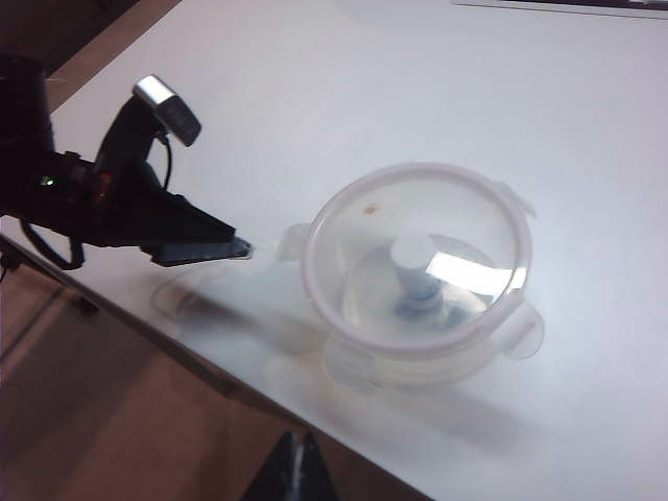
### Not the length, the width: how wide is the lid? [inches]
6.0 in.

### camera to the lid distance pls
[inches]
13.5 in.

